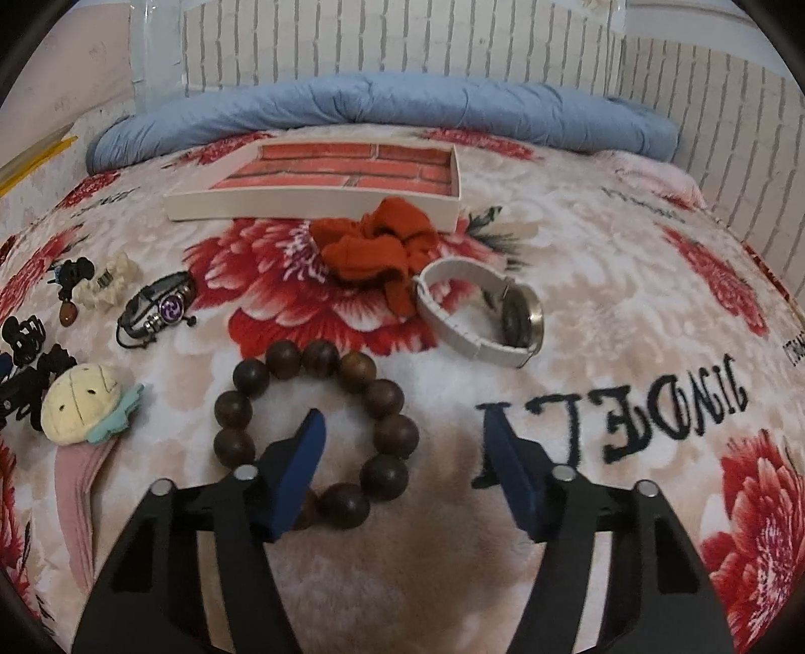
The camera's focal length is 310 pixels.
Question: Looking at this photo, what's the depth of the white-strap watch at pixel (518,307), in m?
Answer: 0.165 m

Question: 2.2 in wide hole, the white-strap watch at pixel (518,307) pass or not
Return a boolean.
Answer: false

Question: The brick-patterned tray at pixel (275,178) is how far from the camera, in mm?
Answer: 348 mm

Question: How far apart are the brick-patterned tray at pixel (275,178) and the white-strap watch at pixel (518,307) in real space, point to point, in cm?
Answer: 35.0 cm

